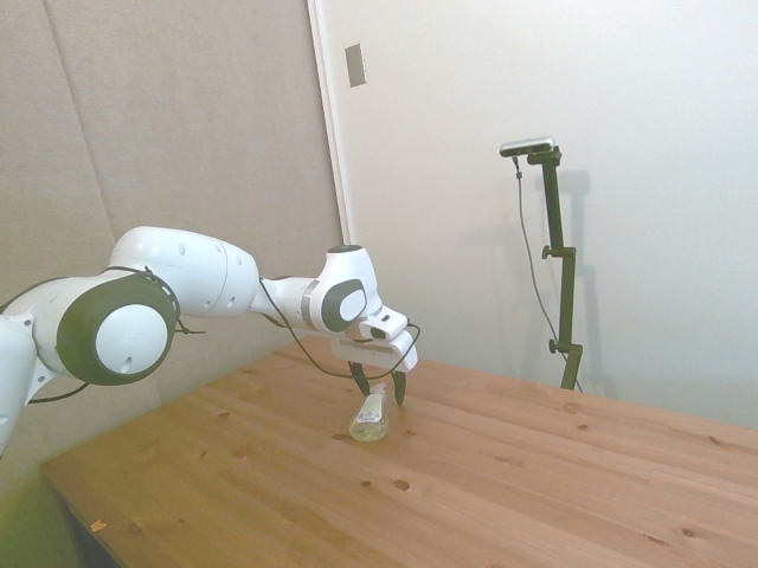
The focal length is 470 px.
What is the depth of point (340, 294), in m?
0.786
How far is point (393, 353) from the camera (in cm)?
89.1
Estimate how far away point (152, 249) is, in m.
0.530
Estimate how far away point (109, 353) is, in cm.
43.5
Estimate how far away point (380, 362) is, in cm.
92.4
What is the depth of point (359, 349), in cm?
94.6
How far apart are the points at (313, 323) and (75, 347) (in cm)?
41.1
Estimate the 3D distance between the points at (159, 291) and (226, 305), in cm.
11.6
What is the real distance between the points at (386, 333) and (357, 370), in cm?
17.6
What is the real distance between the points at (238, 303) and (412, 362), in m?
0.389
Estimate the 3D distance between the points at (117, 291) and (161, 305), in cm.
4.6
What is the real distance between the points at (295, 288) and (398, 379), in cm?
28.0
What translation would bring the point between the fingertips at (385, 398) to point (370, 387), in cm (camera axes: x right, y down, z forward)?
-3.3, -1.8, 2.2
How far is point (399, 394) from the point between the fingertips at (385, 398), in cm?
6.0
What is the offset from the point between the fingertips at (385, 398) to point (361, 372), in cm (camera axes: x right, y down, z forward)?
-5.1, -5.6, -0.4
